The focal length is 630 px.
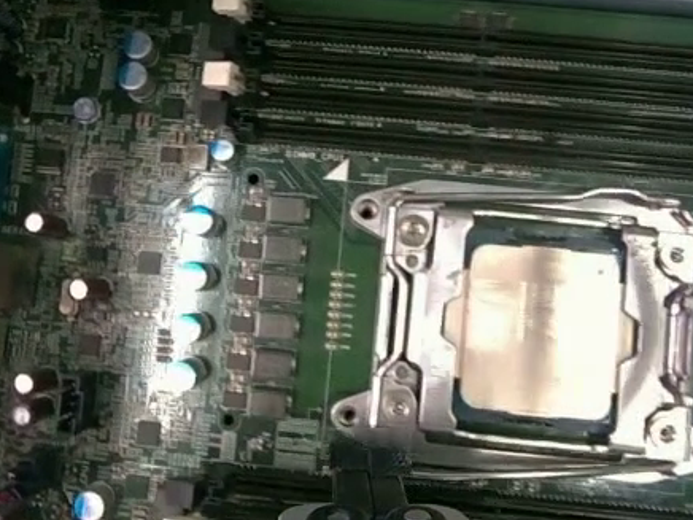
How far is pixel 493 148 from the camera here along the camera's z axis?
17.4 centimetres

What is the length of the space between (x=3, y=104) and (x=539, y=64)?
148 millimetres

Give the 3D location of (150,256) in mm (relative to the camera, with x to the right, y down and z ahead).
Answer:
(-55, -1, 174)

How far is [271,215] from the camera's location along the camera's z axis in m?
0.169

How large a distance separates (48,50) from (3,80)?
2.0 centimetres

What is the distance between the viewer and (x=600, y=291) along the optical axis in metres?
0.166

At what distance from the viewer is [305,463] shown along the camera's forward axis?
0.173m

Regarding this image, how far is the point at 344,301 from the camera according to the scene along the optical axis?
0.174 m

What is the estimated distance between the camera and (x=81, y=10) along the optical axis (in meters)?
0.178

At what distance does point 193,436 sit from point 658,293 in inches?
5.15

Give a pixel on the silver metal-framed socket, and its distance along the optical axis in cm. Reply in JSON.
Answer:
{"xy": [534, 318], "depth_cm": 16.6}

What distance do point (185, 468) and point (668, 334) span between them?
0.134 m

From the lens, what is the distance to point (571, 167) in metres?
0.174

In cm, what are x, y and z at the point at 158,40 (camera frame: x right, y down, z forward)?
(-5.4, -6.3, 17.7)

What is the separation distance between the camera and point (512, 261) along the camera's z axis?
0.167 meters
